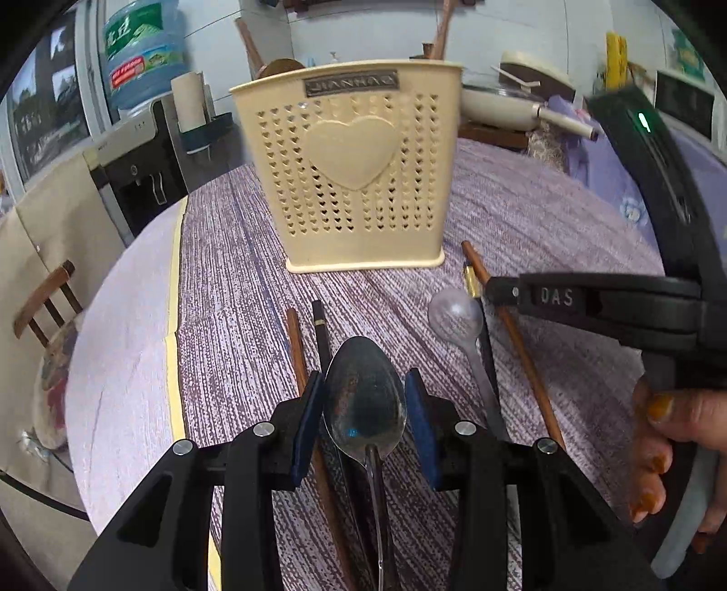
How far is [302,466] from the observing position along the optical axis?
7.0 cm

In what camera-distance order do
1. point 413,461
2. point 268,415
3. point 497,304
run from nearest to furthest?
point 413,461
point 268,415
point 497,304

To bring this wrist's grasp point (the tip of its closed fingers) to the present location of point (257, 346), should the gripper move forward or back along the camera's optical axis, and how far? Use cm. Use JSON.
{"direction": "forward", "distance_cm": 4.7}

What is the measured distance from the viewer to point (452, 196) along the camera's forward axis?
30.2 centimetres

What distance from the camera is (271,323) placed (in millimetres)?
191

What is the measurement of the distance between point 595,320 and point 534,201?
0.307m

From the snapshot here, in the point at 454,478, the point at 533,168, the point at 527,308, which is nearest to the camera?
the point at 454,478

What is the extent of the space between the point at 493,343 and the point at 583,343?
75 millimetres

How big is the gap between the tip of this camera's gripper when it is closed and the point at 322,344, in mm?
48

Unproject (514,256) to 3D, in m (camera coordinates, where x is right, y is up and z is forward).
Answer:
(0.134, 0.043, 0.221)

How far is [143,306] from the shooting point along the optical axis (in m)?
0.217

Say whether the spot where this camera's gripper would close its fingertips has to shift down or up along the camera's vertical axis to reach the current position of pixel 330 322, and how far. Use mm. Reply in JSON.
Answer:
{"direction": "up", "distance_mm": 23}

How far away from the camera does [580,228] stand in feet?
0.820

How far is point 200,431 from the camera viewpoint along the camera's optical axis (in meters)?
0.135

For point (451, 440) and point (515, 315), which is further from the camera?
point (515, 315)

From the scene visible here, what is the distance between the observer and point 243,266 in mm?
240

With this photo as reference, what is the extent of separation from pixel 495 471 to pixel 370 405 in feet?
0.191

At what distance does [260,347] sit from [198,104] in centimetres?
71.1

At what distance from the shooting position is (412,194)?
0.174 m

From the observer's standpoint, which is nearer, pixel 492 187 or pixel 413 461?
pixel 413 461

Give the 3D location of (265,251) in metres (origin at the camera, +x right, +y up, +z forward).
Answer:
(-0.094, 0.051, 0.251)

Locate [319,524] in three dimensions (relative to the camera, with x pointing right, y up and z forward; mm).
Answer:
(-21, -104, 101)

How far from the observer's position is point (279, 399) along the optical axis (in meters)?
0.150

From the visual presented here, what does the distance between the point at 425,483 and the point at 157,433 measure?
16.6 cm

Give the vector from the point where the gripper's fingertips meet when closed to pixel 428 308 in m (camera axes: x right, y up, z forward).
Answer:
(0.042, 0.033, 0.049)
